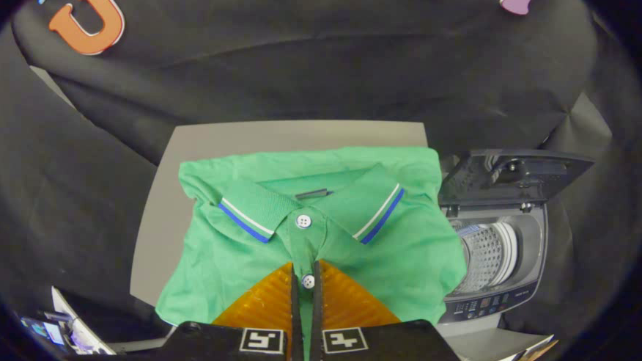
camera-to-grey table at [163, 213] distance	0.240 m
pixel [204, 74] range from camera	0.518 m
nearer of pixel [300, 69] and pixel [196, 329]	pixel [196, 329]
pixel [179, 193] z-depth	0.250 m
pixel [330, 38] depth value	0.437 m
